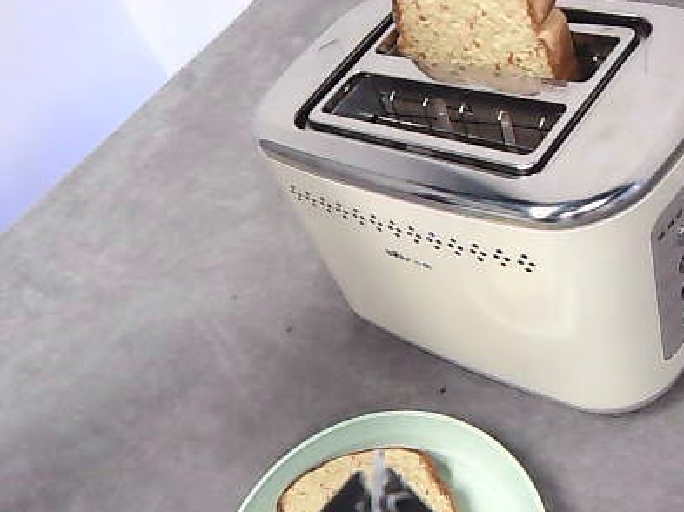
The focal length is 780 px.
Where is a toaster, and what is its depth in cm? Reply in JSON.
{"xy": [533, 230], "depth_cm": 35.2}
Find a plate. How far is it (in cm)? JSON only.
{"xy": [498, 504], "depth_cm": 45.6}
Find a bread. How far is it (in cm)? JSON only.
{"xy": [476, 16], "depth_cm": 41.4}
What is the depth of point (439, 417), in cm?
48.8
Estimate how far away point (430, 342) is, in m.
0.517
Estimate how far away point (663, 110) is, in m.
0.351
